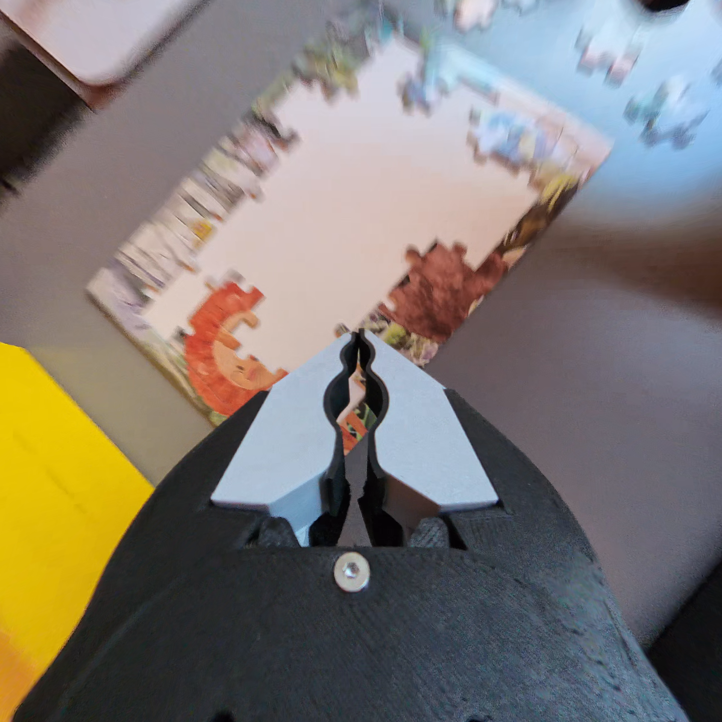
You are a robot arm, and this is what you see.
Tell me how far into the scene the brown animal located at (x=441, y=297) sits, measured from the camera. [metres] 0.193
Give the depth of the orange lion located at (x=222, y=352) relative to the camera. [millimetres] 202
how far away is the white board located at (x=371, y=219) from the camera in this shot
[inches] 8.0
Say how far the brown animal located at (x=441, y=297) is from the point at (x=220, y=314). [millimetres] 147
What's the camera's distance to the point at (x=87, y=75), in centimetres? 24.0
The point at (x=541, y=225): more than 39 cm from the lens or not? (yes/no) No.
